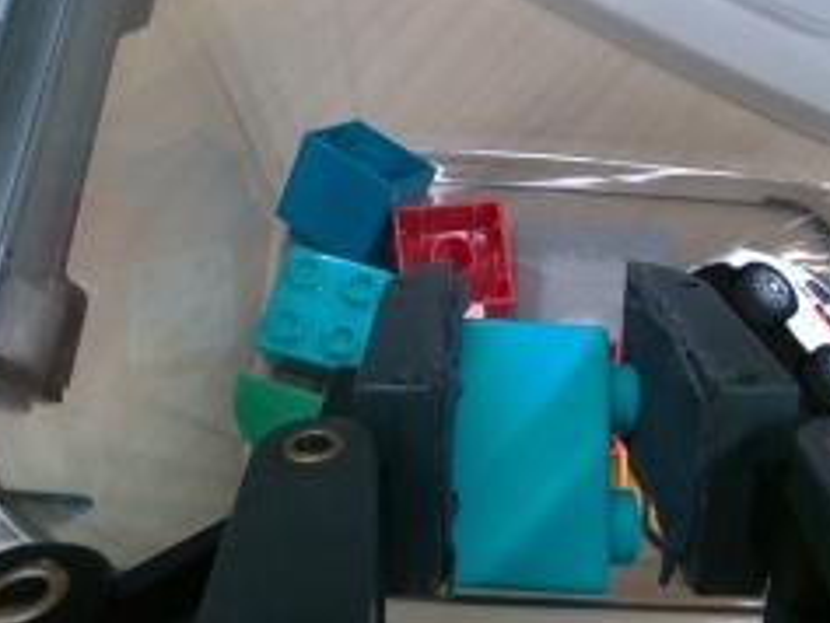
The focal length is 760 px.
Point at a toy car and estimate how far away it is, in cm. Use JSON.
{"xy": [807, 334], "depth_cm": 19.8}
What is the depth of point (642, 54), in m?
0.280
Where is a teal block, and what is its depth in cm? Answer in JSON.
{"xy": [530, 449], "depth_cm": 9.3}
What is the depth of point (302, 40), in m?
0.273
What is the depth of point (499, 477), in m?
0.092
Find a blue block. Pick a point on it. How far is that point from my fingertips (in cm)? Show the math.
Where the fingertips would meet: at (540, 341), depth ~ 11.4 cm
Blue block: at (351, 187), depth ~ 21.6 cm
Ahead = object depth - fingertip depth = 21.6 - 11.4 = 10.2 cm
Right of the fingertips ~ -4.5 cm
Down from the fingertips ~ -3.7 cm
Distance = sqrt(ahead**2 + right**2 + down**2) = sqrt(10.2**2 + (-4.5)**2 + (-3.7)**2) = 11.7 cm
